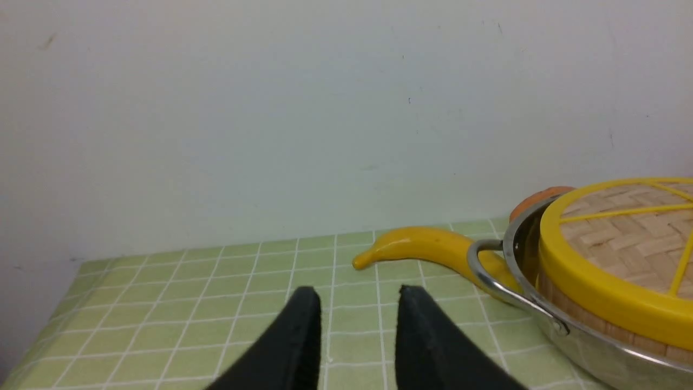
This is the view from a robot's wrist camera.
(1) So how far away from us is point [258, 261] in this picture?
A. 57.3 cm B. 106.8 cm
Solution: A. 57.3 cm
(2) Can you measure point [460, 42] to point [365, 33]?
A. 5.1 cm B. 14.2 cm C. 10.1 cm D. 7.1 cm
Solution: C. 10.1 cm
(3) Point [307, 31] is how far from the camera?
A. 24.5 cm B. 50.6 cm C. 104.5 cm
Solution: B. 50.6 cm
